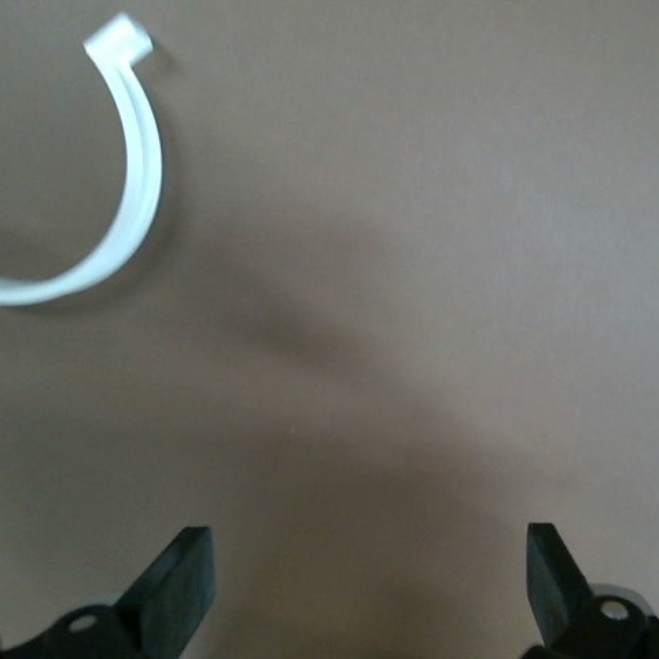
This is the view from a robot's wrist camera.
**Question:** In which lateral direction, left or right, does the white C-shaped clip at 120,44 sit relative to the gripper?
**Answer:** Left.

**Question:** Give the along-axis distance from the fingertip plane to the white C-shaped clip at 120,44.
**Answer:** Approximately 0.113 m.

